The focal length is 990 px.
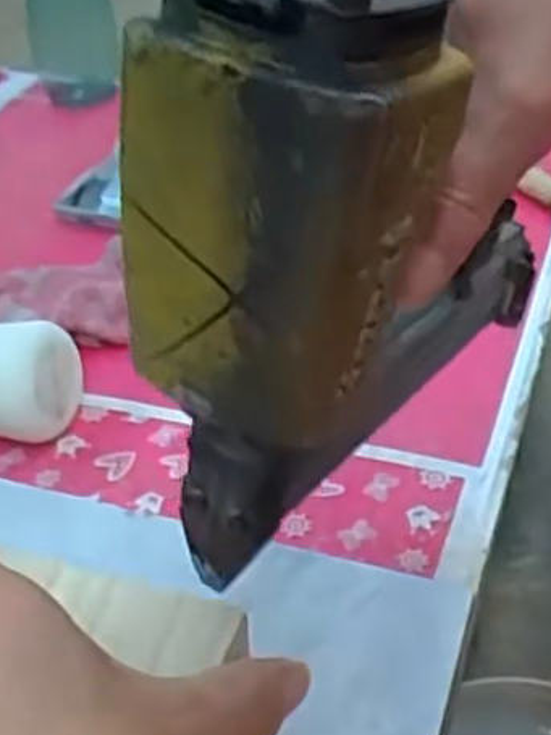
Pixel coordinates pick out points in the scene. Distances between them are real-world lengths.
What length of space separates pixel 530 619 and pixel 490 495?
32.66 inches

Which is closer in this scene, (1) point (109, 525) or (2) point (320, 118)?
(2) point (320, 118)

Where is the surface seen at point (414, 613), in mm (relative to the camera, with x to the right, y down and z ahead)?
(61, 108, 433)

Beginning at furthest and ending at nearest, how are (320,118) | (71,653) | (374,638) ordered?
(374,638) → (71,653) → (320,118)

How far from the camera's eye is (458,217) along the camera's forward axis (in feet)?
0.83

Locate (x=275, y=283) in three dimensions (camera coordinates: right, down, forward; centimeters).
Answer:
(0.0, -1.7, 20.5)

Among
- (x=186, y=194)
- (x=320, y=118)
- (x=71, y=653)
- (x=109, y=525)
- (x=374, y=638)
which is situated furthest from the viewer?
(x=109, y=525)

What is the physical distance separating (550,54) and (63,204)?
558 millimetres

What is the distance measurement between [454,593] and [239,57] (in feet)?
1.02

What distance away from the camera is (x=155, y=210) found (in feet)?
0.70

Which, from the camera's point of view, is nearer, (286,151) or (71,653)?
(286,151)

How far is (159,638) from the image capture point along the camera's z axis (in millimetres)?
292

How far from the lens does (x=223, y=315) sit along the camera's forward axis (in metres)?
0.21

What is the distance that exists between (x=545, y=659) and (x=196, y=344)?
3.627 feet

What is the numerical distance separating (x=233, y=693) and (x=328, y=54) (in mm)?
167

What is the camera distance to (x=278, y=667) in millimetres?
289

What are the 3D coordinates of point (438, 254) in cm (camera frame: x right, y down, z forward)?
(4.2, -2.9, 25.9)

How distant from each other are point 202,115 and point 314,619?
286mm

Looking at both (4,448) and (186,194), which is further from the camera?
(4,448)

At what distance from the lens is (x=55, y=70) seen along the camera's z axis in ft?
3.21

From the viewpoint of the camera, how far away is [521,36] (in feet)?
0.81

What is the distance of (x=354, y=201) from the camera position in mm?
195

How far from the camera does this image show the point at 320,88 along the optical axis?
181 millimetres
